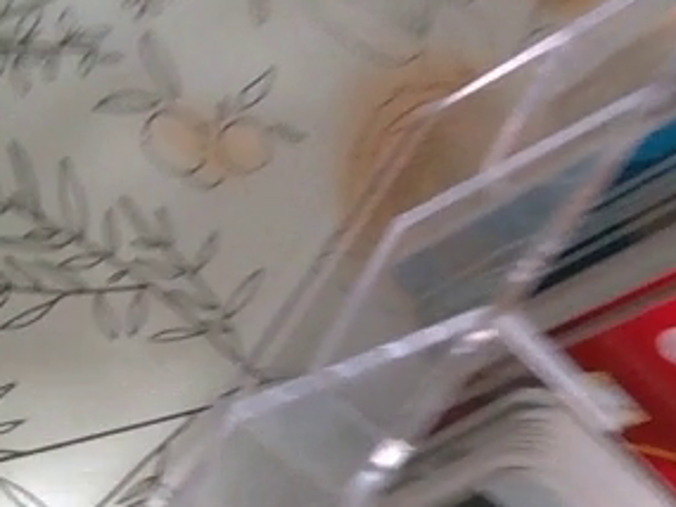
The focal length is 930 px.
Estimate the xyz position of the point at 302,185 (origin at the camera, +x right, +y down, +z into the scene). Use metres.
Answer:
(-0.005, -0.010, 0.148)

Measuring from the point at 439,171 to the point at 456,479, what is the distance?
68 millimetres

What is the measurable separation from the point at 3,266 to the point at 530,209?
0.229 feet

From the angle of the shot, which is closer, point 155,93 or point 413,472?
point 413,472

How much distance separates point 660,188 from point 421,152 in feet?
0.188

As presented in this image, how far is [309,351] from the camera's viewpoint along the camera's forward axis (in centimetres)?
14.5

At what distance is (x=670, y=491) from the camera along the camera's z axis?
114 mm

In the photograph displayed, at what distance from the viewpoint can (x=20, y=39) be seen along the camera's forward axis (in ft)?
0.429

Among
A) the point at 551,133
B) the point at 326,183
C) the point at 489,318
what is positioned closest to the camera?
the point at 489,318

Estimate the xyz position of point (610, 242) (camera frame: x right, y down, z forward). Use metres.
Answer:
(0.033, -0.001, 0.111)

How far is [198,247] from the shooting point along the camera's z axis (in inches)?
5.49

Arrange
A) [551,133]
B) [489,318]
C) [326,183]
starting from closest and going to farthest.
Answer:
[489,318] < [551,133] < [326,183]

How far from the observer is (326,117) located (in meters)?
0.151

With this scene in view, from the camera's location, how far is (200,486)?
13.5cm

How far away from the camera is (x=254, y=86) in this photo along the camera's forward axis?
14.6 centimetres

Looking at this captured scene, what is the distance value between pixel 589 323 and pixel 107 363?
0.219 ft

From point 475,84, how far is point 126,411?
0.270 feet

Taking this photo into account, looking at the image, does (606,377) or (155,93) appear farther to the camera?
(155,93)

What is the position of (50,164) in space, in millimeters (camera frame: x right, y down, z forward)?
(-38, -12, 131)

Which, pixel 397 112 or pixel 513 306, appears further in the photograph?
pixel 397 112

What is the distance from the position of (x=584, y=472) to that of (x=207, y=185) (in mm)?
69

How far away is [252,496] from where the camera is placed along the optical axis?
0.447ft

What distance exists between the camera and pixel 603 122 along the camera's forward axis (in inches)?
4.65
